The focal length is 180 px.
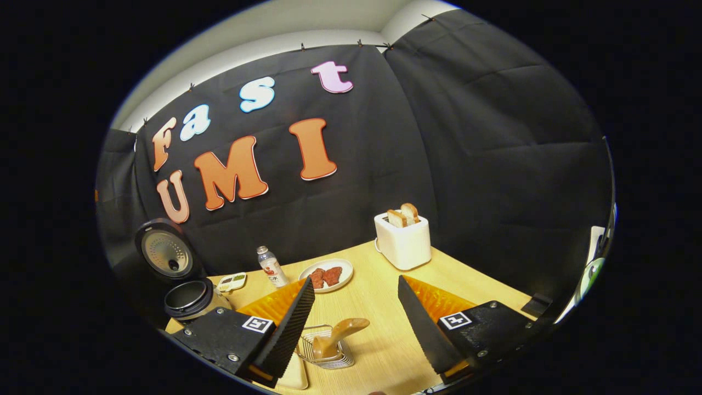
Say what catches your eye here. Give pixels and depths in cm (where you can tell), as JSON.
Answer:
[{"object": "bottle", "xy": [270, 265], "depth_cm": 49.0}, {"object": "wire chopstick holder", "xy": [323, 351]}, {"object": "small dish", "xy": [233, 281], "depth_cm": 58.6}, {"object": "wooden spoon", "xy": [337, 334]}]

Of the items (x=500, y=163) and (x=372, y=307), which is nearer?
(x=372, y=307)

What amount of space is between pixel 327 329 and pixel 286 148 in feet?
2.459

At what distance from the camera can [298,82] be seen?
2.089ft

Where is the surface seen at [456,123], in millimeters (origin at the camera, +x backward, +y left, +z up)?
(-598, -444, 384)

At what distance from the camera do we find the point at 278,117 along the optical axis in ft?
2.140

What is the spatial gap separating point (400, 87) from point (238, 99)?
2.790 ft

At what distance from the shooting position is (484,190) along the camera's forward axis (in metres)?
0.574

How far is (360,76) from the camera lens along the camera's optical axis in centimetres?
69.4

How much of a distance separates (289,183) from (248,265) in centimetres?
52.9

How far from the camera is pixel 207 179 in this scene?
0.604m

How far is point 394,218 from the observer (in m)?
0.518

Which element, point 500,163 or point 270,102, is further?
point 270,102

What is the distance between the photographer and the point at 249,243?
71.0 centimetres

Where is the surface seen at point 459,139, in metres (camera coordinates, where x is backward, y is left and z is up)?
(-0.612, -0.456, 0.305)

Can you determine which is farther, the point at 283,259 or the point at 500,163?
the point at 283,259

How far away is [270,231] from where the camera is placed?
0.727 meters

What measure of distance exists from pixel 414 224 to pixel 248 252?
0.762 m
